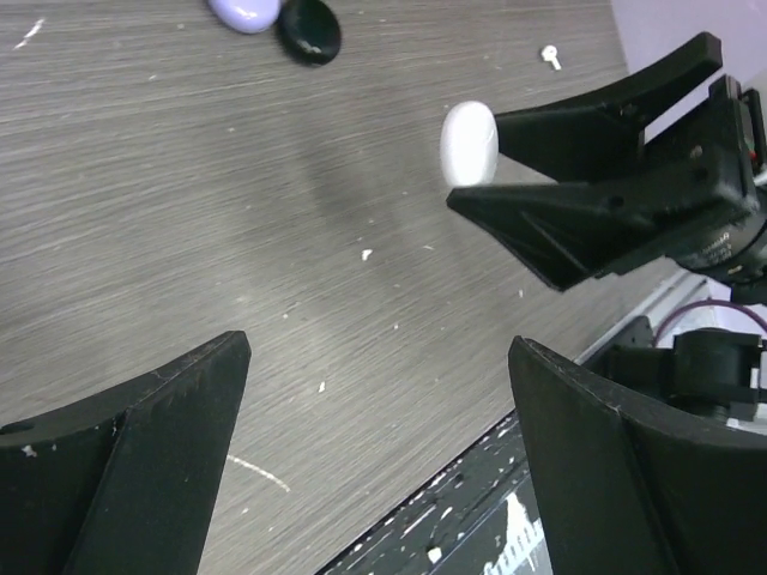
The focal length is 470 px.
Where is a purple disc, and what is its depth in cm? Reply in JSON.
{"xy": [248, 17], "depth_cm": 31.0}
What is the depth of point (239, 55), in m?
0.321
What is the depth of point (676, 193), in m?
0.185
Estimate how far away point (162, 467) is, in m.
0.092
